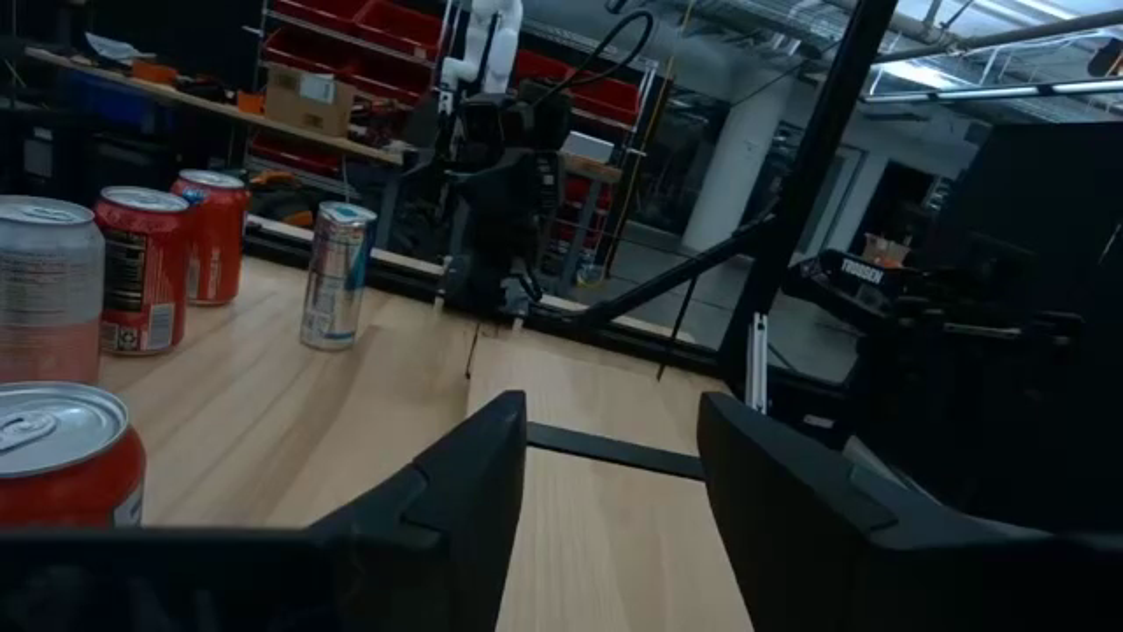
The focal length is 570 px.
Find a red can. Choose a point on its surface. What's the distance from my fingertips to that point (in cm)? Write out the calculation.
Where the fingertips would meet: pixel (618, 420), depth ≈ 11.0 cm
Red can: pixel (143, 216), depth ≈ 41.4 cm
Forward = object depth − fingertip depth = 41.4 − 11.0 = 30.4 cm
Right of the fingertips ≈ -32.1 cm
Down from the fingertips ≈ -9.6 cm
Straight-line distance = √(forward² + right² + down²) = √(30.4² + (-32.1)² + (-9.6)²) = 45.2 cm
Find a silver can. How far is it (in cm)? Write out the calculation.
Position in the image: (344, 222)
Edge pixels: (323, 349), (348, 204)
Apparent size = √((348 − 323)² + (349 − 204)²) = 147 px
Actual size ≈ 14.2 cm
Depth = focal length × actual size ÷ apparent size = 570 × 14.2 ÷ 147 = 55.1 cm
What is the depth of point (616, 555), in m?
0.33
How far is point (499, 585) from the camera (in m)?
0.09
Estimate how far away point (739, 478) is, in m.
0.09
